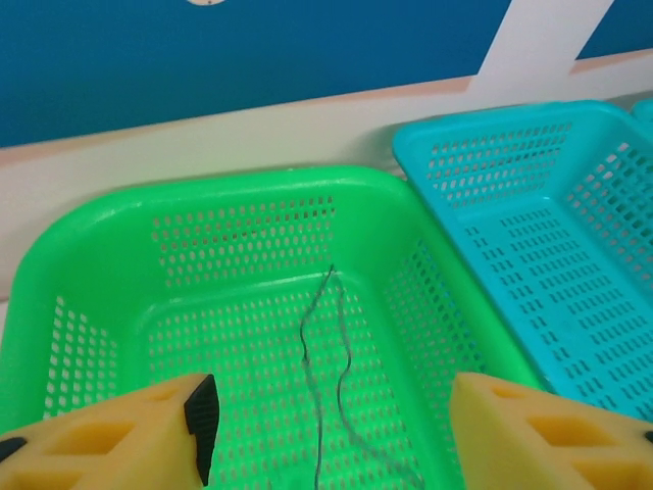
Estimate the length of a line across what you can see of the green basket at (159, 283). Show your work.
Actual size ≈ 26.3 cm
Edges: (6, 328), (503, 328)
Size in pixels = 503 - 6 = 497 px
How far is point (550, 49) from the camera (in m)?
0.361
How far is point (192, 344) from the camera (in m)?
0.297
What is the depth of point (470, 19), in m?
0.298
